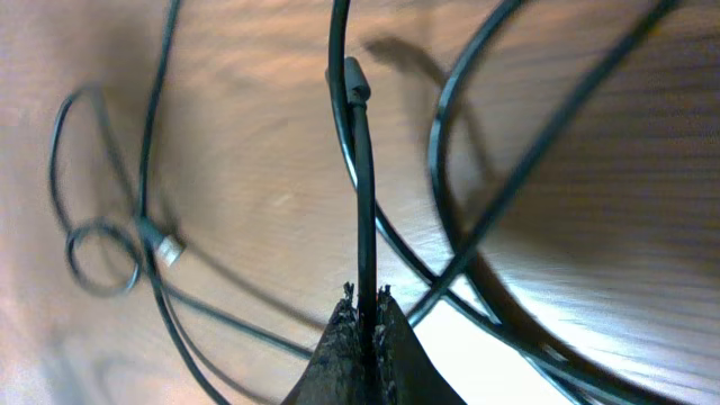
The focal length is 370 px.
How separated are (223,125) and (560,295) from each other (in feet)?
0.56

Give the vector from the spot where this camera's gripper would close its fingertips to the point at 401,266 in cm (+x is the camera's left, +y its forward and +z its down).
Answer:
(-1.7, 4.7, -1.0)

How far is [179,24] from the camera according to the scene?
0.21 m

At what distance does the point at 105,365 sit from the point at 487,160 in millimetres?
339

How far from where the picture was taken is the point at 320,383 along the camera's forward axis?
0.06m

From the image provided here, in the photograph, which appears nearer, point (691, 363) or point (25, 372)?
point (691, 363)

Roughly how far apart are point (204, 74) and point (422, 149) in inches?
5.34

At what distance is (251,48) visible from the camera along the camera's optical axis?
0.583ft

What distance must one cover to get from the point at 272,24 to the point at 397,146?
8.8 centimetres

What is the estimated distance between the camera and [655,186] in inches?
3.85

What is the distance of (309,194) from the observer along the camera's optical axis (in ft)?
0.54

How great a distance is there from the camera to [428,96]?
13.1 centimetres

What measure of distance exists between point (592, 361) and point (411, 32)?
0.406 ft

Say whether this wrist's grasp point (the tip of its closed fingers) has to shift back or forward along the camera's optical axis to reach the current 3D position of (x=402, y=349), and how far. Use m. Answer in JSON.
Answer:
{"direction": "back", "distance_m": 0.027}

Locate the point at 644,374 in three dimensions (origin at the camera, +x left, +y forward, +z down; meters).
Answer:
(-0.081, 0.102, 0.049)

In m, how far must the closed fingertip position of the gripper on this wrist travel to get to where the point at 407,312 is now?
0.05

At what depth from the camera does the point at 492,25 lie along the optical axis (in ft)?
0.38

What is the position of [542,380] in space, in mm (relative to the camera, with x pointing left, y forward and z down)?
(-60, 117, 58)

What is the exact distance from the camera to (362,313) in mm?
87

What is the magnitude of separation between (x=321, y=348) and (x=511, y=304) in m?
0.07

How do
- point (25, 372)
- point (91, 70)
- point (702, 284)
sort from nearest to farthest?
1. point (702, 284)
2. point (91, 70)
3. point (25, 372)

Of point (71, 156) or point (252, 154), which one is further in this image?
point (71, 156)

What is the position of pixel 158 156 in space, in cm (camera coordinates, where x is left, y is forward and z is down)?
(12.6, 22.9, -2.8)

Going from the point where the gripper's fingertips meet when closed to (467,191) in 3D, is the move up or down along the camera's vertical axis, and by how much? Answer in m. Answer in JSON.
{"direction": "up", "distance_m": 0.038}

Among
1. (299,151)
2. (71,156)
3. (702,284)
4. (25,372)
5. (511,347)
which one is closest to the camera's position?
(702,284)

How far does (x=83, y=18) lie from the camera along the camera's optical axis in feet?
0.90

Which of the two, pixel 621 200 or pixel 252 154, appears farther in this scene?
pixel 252 154
